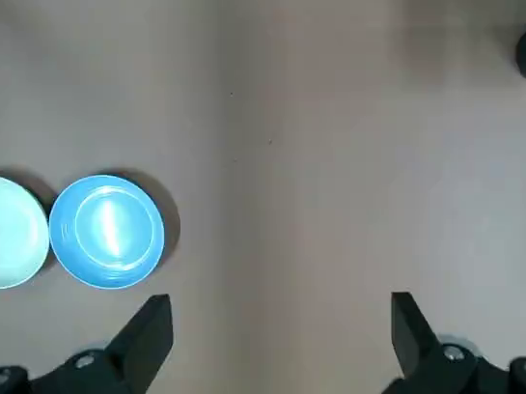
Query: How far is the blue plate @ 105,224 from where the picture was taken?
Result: 25.5 in.
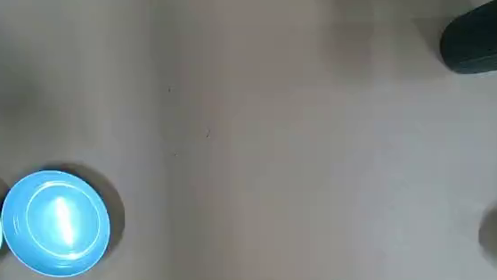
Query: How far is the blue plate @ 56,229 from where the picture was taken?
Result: 25.2 in.
